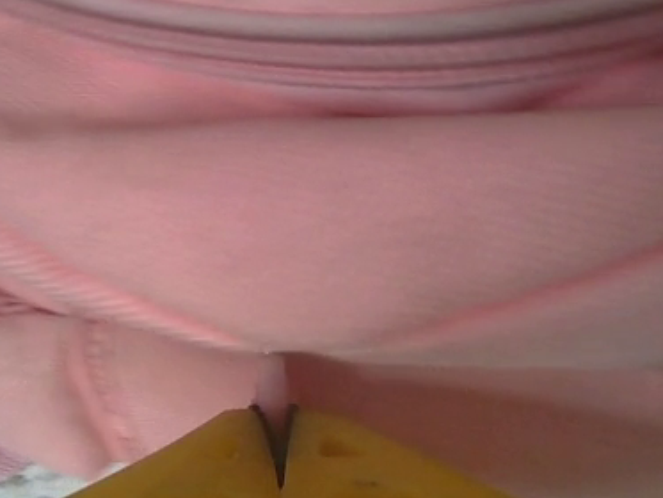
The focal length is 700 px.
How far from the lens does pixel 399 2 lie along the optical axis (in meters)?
0.09

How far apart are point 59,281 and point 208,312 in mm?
26

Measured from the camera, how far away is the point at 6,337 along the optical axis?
0.12 metres

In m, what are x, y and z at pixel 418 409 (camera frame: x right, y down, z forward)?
(0.013, 0.024, 0.111)

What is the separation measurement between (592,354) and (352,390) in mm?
34

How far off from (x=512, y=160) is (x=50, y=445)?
0.09 m

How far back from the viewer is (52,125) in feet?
0.34

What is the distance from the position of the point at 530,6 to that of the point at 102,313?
76mm

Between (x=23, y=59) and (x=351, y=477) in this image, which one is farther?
(x=23, y=59)

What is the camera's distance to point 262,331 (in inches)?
3.85

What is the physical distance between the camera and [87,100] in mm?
104

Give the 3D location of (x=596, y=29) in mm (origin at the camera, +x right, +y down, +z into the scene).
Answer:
(34, -29, 92)

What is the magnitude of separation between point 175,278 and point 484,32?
0.05m

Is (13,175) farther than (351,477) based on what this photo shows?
Yes

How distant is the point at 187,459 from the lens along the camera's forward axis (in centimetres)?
7.8

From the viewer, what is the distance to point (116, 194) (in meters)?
0.10

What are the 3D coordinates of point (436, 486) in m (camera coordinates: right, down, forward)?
(0.010, 0.024, 0.073)

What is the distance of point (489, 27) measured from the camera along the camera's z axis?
9.2 centimetres

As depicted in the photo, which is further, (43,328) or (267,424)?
(43,328)

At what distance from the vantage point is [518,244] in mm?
91
